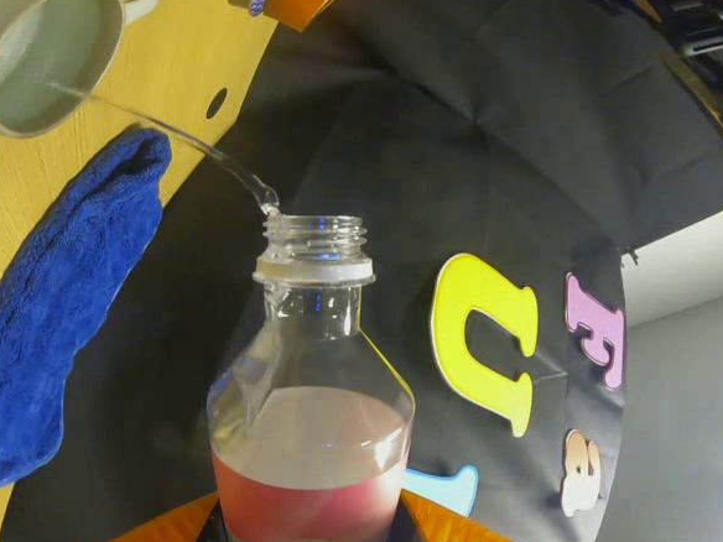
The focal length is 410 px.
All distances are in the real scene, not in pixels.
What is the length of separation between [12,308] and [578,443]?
36.76 inches

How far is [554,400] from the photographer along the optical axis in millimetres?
678

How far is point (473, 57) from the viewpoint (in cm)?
74.4

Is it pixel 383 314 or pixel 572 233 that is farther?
pixel 572 233

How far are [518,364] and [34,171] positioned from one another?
720mm

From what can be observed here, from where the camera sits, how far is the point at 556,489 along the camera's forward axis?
23.46 inches

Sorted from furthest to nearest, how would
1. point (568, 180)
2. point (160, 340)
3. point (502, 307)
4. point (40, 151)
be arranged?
1. point (568, 180)
2. point (502, 307)
3. point (160, 340)
4. point (40, 151)

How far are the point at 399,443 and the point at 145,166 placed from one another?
0.288 m

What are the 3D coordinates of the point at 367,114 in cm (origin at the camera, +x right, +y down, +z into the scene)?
(2.0, -33.7, 70.0)

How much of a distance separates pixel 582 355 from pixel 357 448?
89.4 cm

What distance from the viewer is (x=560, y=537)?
561 mm

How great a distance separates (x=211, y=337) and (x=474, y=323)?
40.8cm

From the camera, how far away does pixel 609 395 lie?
0.812 m

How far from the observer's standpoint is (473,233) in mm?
742

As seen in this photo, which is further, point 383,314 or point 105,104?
point 383,314

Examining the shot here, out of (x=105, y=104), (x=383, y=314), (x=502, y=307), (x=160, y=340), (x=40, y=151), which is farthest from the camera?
(x=502, y=307)

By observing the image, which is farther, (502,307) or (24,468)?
(502,307)

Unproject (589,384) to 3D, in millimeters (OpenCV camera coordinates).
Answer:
(544, 271, 780)

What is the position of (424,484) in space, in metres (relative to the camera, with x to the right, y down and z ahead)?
(0.093, 0.310, 0.445)

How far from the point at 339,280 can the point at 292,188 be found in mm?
605

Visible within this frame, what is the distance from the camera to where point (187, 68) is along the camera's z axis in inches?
12.28

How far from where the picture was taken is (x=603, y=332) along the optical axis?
2.849ft

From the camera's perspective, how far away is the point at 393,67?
27.92 inches
